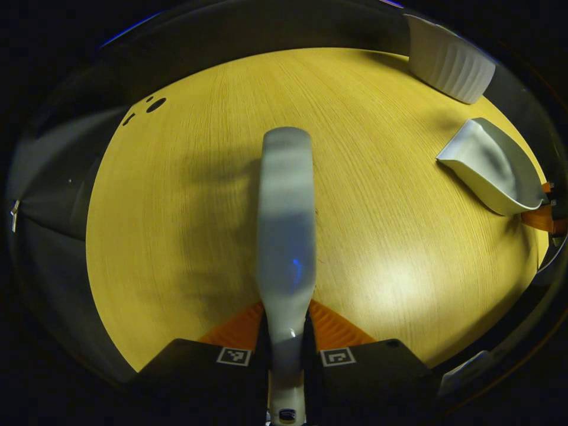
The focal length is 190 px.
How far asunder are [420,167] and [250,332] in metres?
0.23

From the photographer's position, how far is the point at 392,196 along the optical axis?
6.23 inches

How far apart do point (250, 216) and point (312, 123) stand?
0.14 metres

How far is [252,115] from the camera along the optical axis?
0.676 ft

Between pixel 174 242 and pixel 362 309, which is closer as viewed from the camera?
pixel 362 309

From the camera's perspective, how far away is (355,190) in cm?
16.4

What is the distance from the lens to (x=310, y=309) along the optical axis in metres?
0.12

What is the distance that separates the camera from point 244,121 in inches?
8.03

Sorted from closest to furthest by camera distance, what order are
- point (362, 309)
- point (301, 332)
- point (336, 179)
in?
1. point (301, 332)
2. point (362, 309)
3. point (336, 179)

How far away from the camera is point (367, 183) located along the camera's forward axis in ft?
0.54

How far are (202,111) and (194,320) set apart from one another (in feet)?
1.00

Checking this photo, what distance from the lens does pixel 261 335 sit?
0.09m

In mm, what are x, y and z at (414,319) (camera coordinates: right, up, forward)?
(127, -116, 122)

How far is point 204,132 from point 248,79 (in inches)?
5.83

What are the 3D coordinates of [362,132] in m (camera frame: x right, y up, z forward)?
(0.088, 0.102, 0.180)

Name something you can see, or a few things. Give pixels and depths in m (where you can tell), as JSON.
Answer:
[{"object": "bin", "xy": [449, 58]}, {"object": "tabletop", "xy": [189, 195], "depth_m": 0.182}, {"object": "small broom", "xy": [286, 219]}, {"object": "dustpan", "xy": [491, 168]}]

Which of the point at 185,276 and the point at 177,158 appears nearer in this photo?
the point at 185,276

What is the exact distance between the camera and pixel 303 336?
0.302 ft
